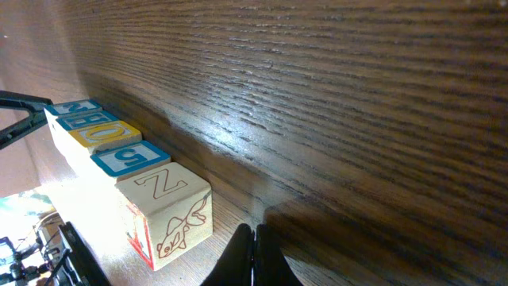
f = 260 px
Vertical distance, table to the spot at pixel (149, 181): 1.9 cm
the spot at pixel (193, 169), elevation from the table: 0.0 cm
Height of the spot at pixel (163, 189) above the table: 1.7 cm
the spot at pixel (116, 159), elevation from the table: 2.2 cm
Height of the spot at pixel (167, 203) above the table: 2.1 cm
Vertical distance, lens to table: 6.1 cm
